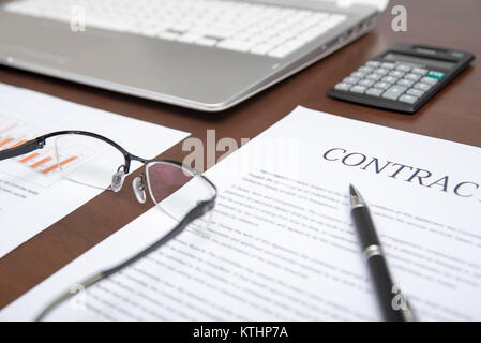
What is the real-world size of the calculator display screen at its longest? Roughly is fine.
53mm
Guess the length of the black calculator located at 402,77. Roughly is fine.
106mm
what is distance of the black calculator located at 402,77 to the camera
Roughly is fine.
499mm
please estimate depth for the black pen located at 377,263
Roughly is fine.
357mm
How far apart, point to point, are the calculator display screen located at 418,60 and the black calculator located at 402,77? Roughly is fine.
36mm
